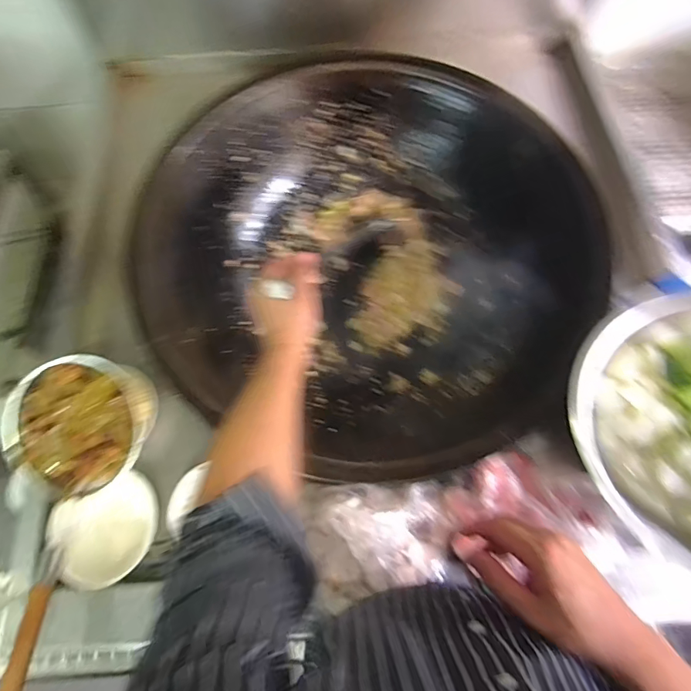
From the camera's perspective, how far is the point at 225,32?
126.5 cm

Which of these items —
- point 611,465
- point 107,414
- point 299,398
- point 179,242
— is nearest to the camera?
point 299,398

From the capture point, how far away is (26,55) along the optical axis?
3.082ft

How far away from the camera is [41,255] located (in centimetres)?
100.7

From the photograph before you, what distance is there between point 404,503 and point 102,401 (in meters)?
0.452

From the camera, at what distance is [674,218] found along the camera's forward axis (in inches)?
42.14

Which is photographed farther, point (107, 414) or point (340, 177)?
point (340, 177)

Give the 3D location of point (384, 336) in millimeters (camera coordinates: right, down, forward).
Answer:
(79, -30, 958)

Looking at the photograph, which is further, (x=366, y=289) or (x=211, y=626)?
(x=366, y=289)

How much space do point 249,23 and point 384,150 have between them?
739 millimetres

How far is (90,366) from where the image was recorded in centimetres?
59.9

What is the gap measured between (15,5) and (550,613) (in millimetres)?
1453

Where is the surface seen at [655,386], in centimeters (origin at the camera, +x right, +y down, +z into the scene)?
(45.0, 5.1, 68.8)

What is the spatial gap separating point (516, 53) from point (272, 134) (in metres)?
0.555

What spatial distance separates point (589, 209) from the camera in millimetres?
793

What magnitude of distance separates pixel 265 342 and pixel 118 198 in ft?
1.692

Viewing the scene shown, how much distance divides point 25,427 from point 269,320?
39.8cm

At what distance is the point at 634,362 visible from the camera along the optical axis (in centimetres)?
69.6

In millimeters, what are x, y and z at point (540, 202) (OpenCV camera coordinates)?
(393, -301, 897)

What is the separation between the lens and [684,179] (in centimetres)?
104.8

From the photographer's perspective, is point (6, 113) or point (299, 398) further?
point (6, 113)

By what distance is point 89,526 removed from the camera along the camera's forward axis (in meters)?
0.665

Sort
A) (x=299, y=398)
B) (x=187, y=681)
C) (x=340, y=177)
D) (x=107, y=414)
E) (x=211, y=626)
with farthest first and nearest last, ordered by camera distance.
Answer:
(x=340, y=177) > (x=107, y=414) > (x=299, y=398) > (x=211, y=626) > (x=187, y=681)
